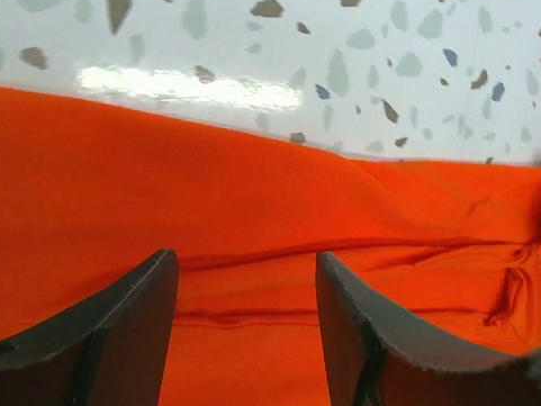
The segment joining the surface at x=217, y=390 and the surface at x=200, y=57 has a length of 18.7 cm.
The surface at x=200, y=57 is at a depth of 22.2 cm.
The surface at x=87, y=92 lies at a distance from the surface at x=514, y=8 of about 30.8 cm.
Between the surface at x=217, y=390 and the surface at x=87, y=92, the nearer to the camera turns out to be the surface at x=87, y=92.
